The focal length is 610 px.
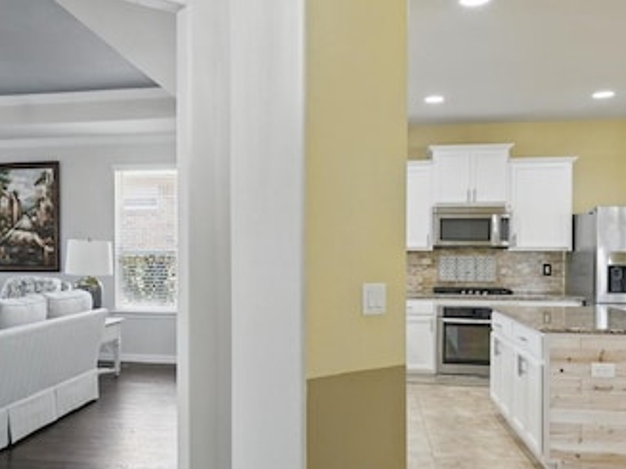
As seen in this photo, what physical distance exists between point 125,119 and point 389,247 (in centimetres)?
459

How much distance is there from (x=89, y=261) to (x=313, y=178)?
475 cm

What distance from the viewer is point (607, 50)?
457 cm

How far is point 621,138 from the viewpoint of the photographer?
6.81 meters

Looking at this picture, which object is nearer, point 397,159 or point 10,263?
point 397,159

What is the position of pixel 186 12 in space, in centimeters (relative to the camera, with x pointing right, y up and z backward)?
(-55, 95, -258)

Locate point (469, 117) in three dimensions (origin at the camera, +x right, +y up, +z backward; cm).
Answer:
(164, 123, -667)

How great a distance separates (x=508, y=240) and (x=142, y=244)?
13.5ft

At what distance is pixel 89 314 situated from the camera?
15.9 ft

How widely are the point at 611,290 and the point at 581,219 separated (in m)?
0.82

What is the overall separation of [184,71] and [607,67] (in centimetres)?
373

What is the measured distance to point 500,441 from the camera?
439cm

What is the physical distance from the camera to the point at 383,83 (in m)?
2.43

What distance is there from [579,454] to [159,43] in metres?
3.36

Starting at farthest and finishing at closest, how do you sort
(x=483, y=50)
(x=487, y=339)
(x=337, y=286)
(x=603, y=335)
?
(x=487, y=339)
(x=483, y=50)
(x=603, y=335)
(x=337, y=286)

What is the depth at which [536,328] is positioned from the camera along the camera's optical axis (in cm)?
371

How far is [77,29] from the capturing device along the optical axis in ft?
14.5

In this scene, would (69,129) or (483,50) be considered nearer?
(483,50)

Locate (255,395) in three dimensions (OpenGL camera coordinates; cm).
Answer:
(-23, -64, -238)

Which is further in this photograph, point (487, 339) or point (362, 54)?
point (487, 339)

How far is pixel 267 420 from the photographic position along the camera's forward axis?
2.31 meters

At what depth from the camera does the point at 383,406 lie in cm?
238

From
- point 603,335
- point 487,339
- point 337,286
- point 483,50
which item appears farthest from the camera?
point 487,339
